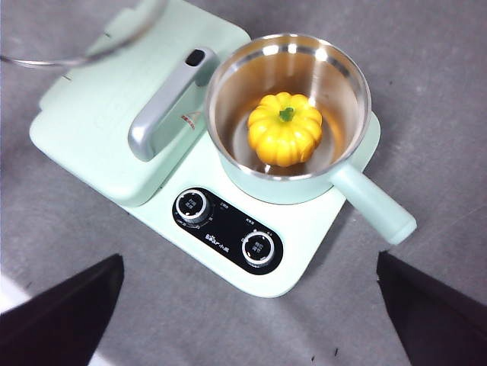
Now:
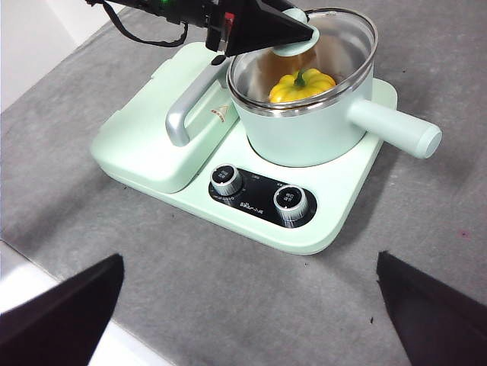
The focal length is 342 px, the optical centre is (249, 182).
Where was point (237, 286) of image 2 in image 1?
[193, 306]
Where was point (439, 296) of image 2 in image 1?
on the gripper
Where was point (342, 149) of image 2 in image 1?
[316, 195]
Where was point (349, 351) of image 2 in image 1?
out of view
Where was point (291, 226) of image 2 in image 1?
[255, 272]
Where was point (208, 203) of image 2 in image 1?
[171, 226]
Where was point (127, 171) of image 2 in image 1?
[77, 176]
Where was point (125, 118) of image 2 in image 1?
[73, 98]
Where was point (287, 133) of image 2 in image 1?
[266, 186]
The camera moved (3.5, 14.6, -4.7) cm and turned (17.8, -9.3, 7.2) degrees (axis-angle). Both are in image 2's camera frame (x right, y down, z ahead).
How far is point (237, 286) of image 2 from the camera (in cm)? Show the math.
In image 1: (193, 306)
Lens distortion: small
Corrected for the turn = (193, 306) rotated by (-17.8, 9.3, -7.2) degrees = (270, 448)
Shift in y = 448 - 286 = 162 px
Pixels from centre = 448 - 182 = 266 px
Depth = (focal length * move down - pixels from centre * move ahead) / shift = (342 * 14.6 - 266 * (-4.7)) / 162 = (4993.2 - (-1250.2)) / 162 = 6243.4 / 162 = 38.5 cm
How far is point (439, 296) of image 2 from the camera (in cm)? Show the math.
In image 1: it moves with the camera, so can't triangulate
Estimated depth ~ 8.8 cm
